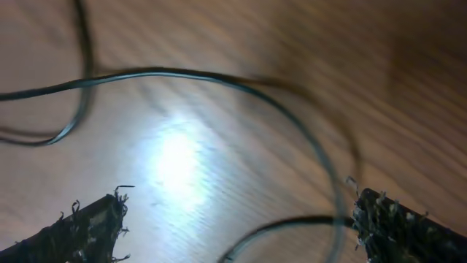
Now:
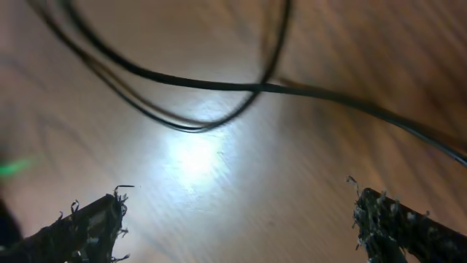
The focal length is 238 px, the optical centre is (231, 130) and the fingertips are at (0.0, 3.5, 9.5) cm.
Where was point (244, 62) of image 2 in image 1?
[66, 64]
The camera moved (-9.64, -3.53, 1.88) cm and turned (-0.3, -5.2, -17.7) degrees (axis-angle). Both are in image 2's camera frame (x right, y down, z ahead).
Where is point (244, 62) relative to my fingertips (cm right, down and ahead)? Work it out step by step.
Same point in image 1: (66, 64)
Lens distortion: small
Without the rotation = (66, 64) rotated by (0.3, 5.2, 17.7) degrees = (122, 25)
Shift in x = 122 - 244 = -122 px
Pixels from centre = 122 - 231 = -109 px
Depth = (focal length · move right - pixels from centre · move ahead) / shift = (238 · (-9.64) - (-109) · 1.88) / (-122) = (-2294.32 - (-204.92)) / (-122) = -2089.4 / (-122) = 17.1 cm
Right of the camera = (x - centre x) · depth / focal length = (244 - 231) · 17.1 / 238 = 0.9 cm
Down from the camera = (y - centre y) · depth / focal length = (62 - 130) · 17.1 / 238 = -4.9 cm
From the fingertips = (right, down, depth) - fingertips = (0.9, -4.9, 17.1) - (0.0, 3.5, 9.5) = (0.9, -8.4, 7.6) cm
Between the fingers? no
